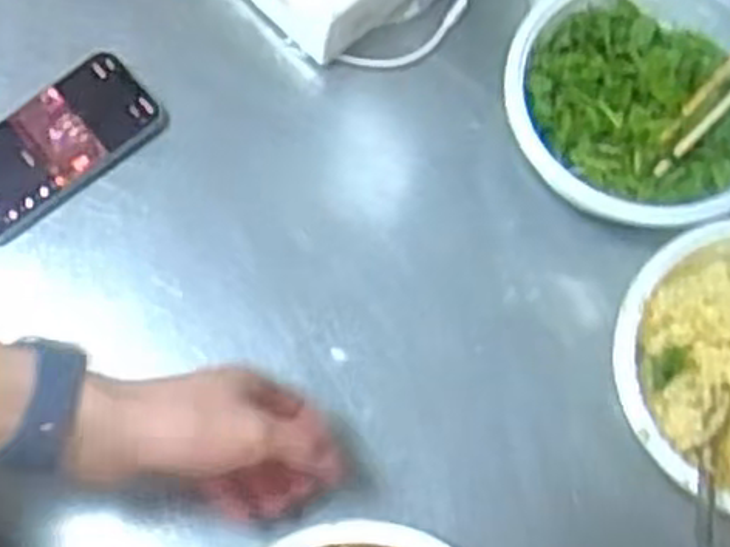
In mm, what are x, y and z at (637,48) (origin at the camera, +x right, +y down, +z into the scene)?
(173, -144, 690)

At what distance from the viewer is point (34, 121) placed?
667 millimetres

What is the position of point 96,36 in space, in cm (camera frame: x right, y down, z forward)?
(-18.0, -16.0, 68.9)

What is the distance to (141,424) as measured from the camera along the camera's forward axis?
45.5cm

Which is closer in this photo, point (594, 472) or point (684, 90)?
point (594, 472)

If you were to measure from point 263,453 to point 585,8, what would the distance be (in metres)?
0.376

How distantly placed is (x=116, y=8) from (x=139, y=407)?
34.9 cm

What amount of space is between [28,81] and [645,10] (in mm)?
407

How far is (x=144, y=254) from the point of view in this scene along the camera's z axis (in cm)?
65.0

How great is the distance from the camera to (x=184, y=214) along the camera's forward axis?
66.0cm

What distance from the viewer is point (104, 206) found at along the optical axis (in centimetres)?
65.5

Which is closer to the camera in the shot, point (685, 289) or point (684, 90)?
point (685, 289)

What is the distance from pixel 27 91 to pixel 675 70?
1.386 ft

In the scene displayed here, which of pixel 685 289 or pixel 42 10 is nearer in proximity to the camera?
pixel 685 289

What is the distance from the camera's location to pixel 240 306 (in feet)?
2.114

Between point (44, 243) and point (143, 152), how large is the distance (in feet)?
0.286

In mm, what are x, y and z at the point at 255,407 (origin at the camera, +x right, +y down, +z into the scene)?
(-52, 64, 492)

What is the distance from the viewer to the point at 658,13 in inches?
27.70

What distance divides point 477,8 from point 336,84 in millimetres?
107

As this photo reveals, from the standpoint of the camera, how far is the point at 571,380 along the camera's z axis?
0.637m

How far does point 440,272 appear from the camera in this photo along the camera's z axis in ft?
2.143
